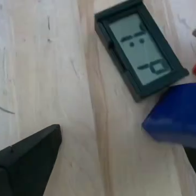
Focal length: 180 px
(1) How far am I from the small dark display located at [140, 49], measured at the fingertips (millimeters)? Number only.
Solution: 54
